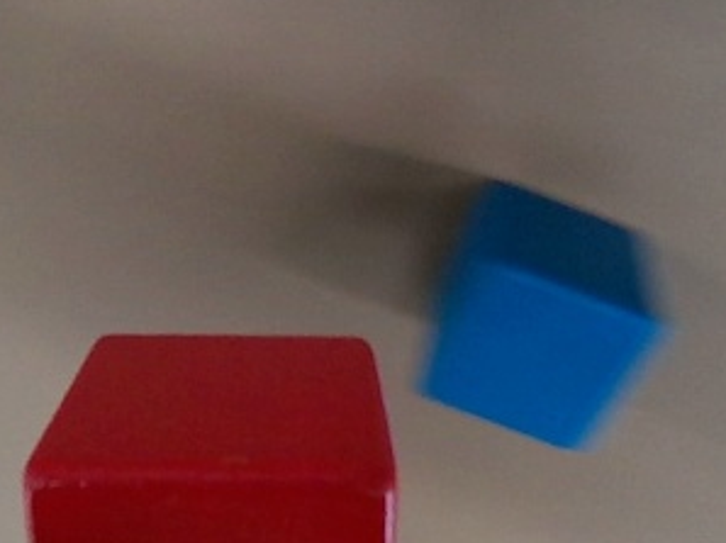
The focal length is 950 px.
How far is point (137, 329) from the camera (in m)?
0.333
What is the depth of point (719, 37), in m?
0.246
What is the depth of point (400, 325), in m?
0.310
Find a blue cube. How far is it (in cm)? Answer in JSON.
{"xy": [546, 322], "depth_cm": 24.4}
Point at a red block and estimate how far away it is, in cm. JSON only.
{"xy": [213, 473], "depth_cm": 12.5}
